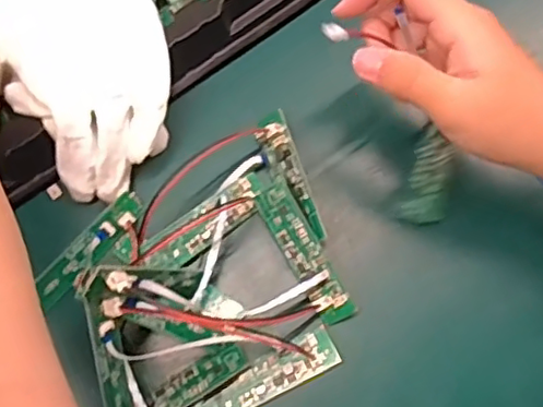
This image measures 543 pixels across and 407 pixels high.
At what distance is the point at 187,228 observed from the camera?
382mm

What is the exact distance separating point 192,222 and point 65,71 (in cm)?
11.0

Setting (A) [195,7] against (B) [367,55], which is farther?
(A) [195,7]

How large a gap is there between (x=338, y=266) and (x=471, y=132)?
4.79 inches

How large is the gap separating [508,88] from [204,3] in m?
0.189

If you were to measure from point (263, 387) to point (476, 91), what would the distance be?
18.9 cm

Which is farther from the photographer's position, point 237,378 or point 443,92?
point 237,378

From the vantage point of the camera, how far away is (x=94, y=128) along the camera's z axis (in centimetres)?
36.9

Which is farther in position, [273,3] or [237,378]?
[273,3]

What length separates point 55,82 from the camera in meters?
0.364

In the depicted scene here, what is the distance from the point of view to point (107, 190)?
0.382 m

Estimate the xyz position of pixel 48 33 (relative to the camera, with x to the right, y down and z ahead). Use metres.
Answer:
(-0.127, -0.097, 0.377)

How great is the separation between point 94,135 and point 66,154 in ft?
0.064

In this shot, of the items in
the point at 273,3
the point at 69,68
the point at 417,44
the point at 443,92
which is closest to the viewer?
the point at 443,92

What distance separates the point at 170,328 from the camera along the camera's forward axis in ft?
1.151

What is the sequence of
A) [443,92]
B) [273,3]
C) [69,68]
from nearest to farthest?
1. [443,92]
2. [69,68]
3. [273,3]

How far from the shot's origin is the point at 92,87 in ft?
1.202

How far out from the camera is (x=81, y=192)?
1.261 feet

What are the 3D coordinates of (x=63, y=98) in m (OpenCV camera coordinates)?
(-0.114, -0.057, 0.362)

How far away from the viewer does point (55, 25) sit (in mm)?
379

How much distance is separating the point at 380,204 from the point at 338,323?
0.239 feet

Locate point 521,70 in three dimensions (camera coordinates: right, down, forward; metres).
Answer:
(0.112, -0.060, 0.295)

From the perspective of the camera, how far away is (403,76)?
0.296 metres
